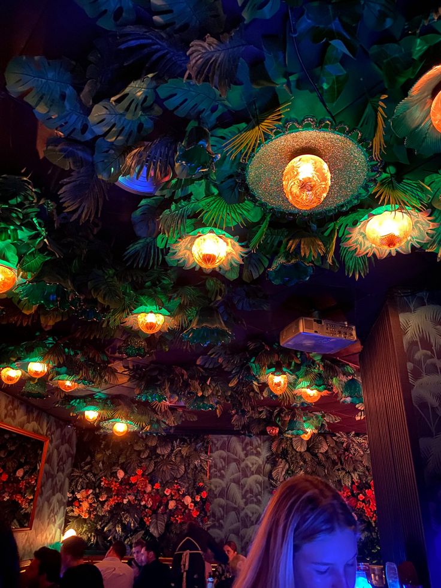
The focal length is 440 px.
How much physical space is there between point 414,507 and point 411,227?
7.09ft

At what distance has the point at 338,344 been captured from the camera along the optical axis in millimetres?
4082

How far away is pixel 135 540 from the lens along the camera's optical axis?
9523 mm

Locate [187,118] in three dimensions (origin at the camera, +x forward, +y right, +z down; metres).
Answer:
(2.23, -0.17, -0.88)

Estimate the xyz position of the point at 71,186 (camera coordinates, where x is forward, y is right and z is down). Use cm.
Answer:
(233, -78, -56)

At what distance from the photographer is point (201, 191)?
2.48 meters

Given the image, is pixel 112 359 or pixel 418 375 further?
pixel 112 359

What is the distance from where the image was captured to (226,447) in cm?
1053

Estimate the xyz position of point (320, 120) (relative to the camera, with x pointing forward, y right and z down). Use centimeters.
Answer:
(194, 44, -76)

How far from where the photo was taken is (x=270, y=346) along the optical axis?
16.8 feet

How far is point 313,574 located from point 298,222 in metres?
1.95

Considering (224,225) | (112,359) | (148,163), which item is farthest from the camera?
(112,359)

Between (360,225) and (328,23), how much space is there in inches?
46.6

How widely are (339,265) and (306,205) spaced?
171cm

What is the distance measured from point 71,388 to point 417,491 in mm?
3996

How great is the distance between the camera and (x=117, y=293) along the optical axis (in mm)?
3439

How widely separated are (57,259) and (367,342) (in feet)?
10.9

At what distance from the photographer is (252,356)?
17.0 feet

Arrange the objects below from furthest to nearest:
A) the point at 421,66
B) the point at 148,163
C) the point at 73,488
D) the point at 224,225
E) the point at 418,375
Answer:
the point at 73,488, the point at 418,375, the point at 224,225, the point at 148,163, the point at 421,66

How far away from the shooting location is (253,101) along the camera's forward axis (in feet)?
6.47

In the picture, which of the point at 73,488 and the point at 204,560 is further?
the point at 73,488

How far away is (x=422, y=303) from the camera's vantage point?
3.77 m

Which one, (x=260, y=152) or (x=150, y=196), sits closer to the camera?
(x=260, y=152)
